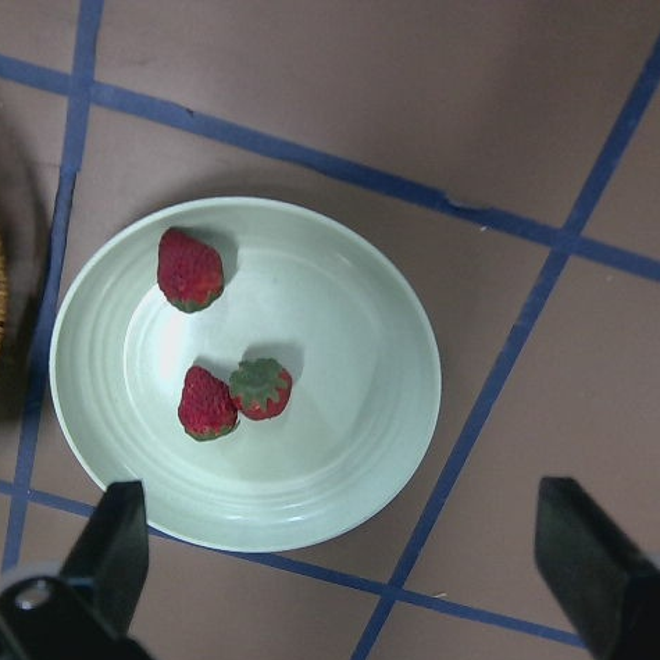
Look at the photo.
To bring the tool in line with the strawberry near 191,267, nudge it left.
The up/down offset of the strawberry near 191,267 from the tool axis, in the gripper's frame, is 0.038 m up.
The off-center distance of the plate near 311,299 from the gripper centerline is 0.006 m to the left.
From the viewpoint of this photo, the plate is 0.325 m away.
